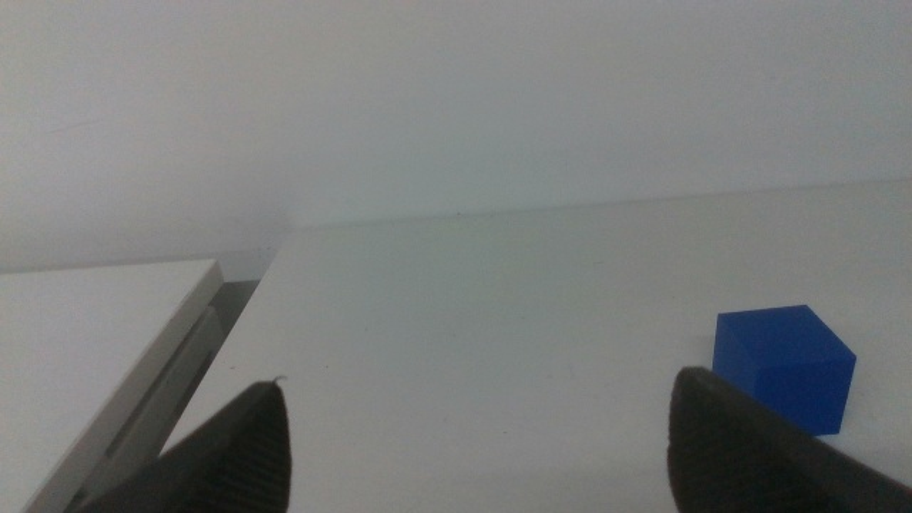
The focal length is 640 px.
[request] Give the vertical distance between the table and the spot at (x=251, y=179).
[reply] 5.4 centimetres.
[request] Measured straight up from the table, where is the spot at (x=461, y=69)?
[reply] 14.0 centimetres.
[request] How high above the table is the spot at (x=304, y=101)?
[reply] 12.4 centimetres.
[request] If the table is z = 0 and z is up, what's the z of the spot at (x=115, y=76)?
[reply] 16.2 centimetres.
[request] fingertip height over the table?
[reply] 17.8 centimetres.
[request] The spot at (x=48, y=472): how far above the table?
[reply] 0.0 centimetres.
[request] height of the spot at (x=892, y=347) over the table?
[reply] 0.0 centimetres.
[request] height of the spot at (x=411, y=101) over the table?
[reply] 11.6 centimetres.
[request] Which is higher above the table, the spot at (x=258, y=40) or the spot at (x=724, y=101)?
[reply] The spot at (x=258, y=40).
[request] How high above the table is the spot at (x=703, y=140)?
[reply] 5.4 centimetres.
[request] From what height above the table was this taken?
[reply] 26.2 centimetres.
